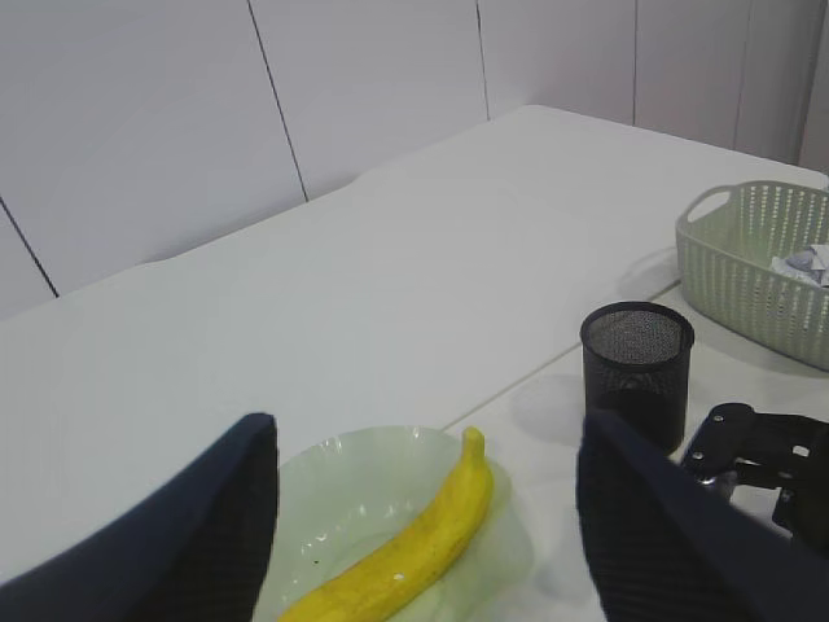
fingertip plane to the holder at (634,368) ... 32.1 cm
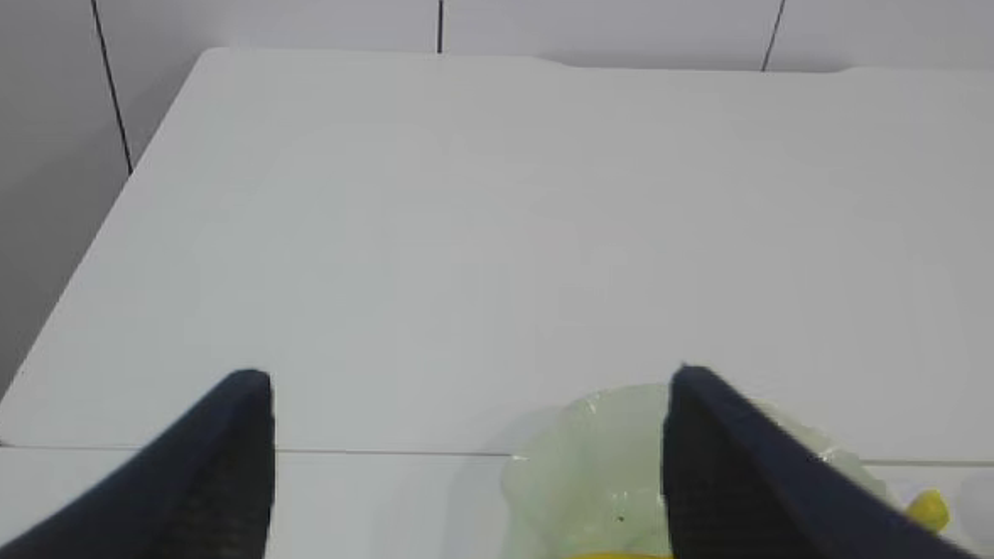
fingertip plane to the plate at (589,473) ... 29.2 cm
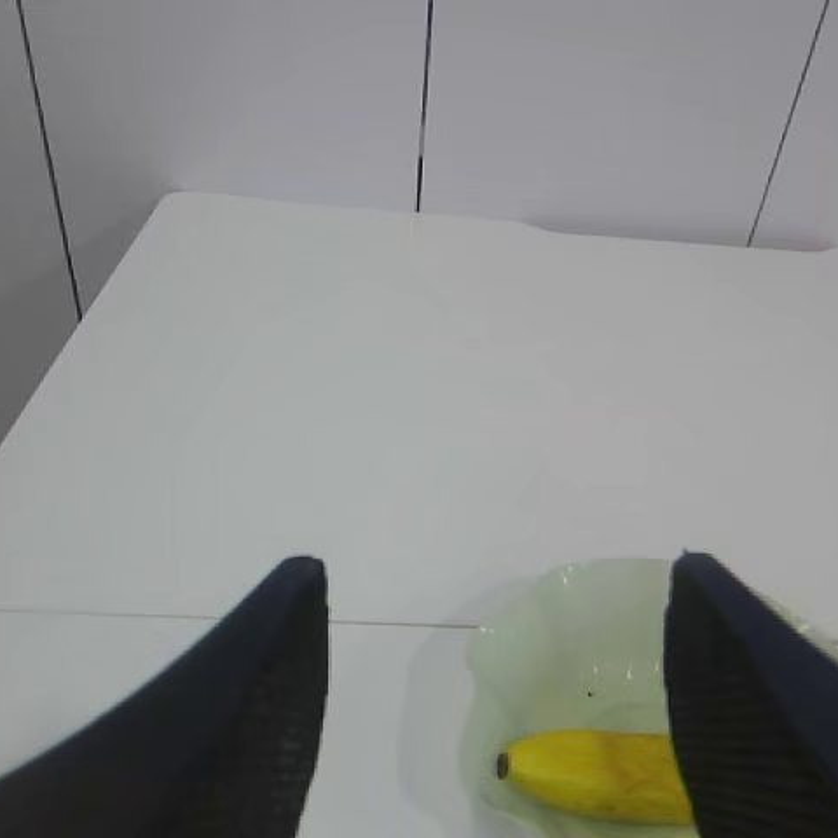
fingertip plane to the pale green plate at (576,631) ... 30.1 cm
